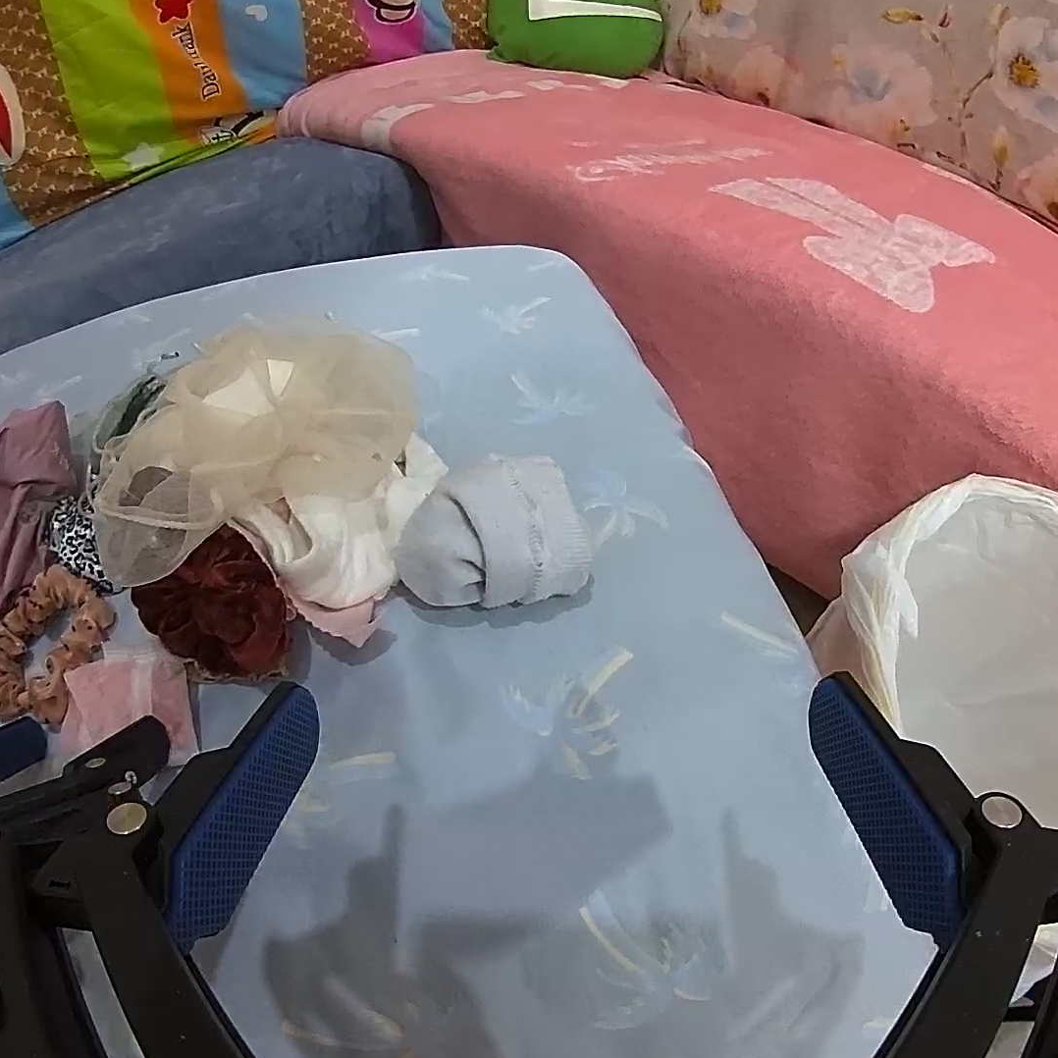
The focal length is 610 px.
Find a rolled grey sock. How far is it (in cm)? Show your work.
Pixel: (496, 549)
Opposite edges: (396, 549), (584, 516)
Size in the image = √((584 - 396)² + (549 - 516)²) = 191 px
Physical size ≈ 6.7 cm
Depth = focal length · physical size / size in the image = 610 · 6.7 / 191 = 21.4 cm
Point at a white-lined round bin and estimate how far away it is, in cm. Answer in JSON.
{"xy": [1045, 647], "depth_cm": 29.8}
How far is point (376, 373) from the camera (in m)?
0.24
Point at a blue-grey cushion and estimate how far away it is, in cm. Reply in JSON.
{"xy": [201, 225], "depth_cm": 53.3}
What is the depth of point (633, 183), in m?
0.45
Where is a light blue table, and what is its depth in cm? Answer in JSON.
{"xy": [525, 843], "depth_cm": 16.8}
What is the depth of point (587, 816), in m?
0.17
